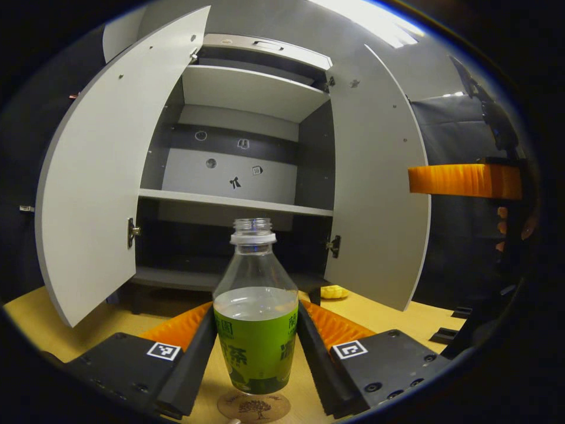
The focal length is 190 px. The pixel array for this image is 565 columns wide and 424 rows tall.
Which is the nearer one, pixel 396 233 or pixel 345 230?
pixel 396 233

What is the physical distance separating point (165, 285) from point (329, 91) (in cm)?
78.1

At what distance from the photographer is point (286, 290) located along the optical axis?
11.2 cm

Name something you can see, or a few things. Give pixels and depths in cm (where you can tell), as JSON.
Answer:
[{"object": "round coaster", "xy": [253, 408]}, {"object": "bottle", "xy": [256, 330], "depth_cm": 9.2}, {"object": "grey cabinet", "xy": [239, 159], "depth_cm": 64.8}]

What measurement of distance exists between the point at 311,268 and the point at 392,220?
307 mm

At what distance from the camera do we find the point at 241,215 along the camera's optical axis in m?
0.619

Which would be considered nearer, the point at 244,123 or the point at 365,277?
the point at 365,277

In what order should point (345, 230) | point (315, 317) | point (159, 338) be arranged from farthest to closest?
point (345, 230)
point (315, 317)
point (159, 338)

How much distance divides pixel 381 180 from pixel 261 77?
48.3cm

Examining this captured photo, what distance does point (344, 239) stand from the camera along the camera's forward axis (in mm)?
424

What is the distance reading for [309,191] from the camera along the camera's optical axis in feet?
2.075

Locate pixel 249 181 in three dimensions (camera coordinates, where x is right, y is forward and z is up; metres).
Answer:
(-0.116, 0.665, 0.128)

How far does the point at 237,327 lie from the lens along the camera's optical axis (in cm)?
9.3

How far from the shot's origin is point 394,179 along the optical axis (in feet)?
1.012

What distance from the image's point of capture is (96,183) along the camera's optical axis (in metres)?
0.143

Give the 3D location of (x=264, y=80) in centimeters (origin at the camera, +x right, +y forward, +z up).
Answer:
(-3.7, 46.0, 47.2)

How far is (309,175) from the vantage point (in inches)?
25.23

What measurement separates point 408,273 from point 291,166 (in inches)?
23.60
